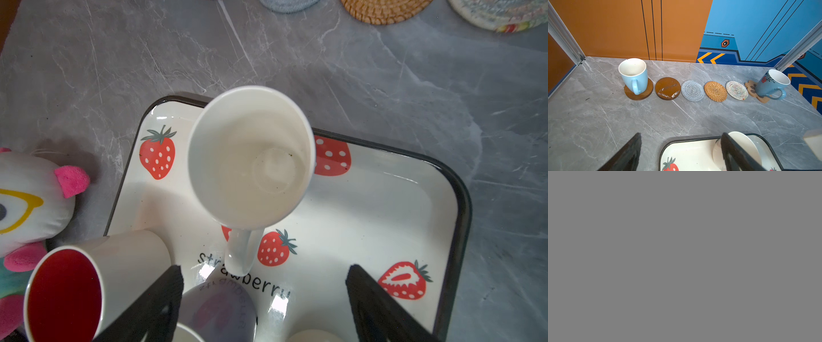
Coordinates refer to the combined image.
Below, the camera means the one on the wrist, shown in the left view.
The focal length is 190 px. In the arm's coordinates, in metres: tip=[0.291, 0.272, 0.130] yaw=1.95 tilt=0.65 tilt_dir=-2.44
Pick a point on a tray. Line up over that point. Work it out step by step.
Tray: at (371, 207)
Spot straight below the gripper: (290, 232)
Gap right in the image ≈ 0.079 m
Gap up in the image ≈ 0.026 m
Image right, in the arm's axes = (cos(yaw), sin(yaw)) = (cos(1.95), sin(1.95)) = (-0.370, 0.929)
Image up, in the arm's axes = (-sin(yaw), cos(yaw)) = (-0.929, -0.370)
Move = gap right × image right + gap up × image up = 0.079 × (-0.370, 0.929) + 0.026 × (-0.929, -0.370) = (-0.053, 0.064) m
New position = tip + move = (0.291, 0.272) + (-0.053, 0.064) = (0.238, 0.336) m
Distance to move = √((-0.053)² + 0.064²) = 0.083 m
Lined up to begin with (within 0.02 m)? 0.083 ≥ 0.02, so no
